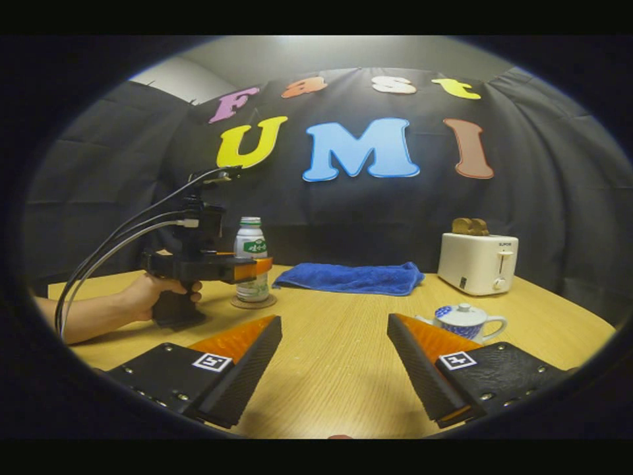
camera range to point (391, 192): 60.6cm
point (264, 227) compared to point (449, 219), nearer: point (449, 219)
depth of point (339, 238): 66.8cm
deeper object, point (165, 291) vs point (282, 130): point (282, 130)
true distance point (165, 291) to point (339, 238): 53.2cm
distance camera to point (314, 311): 35.5cm
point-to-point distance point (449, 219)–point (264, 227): 63.1cm
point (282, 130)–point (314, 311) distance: 75.8cm
